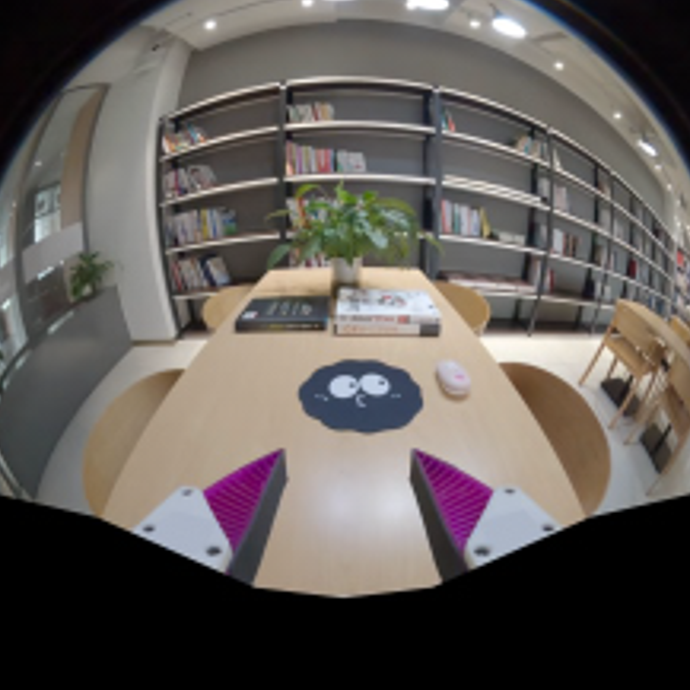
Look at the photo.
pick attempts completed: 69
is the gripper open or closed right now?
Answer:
it's open
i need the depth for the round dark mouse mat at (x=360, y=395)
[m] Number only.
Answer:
0.49
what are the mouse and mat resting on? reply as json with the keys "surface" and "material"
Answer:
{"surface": "table", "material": "light wood"}
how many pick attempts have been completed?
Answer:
69 pick attempts have been completed.
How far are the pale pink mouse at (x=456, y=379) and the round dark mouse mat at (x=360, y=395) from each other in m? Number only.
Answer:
0.17
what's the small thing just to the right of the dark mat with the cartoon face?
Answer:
a pale pink computer mouse
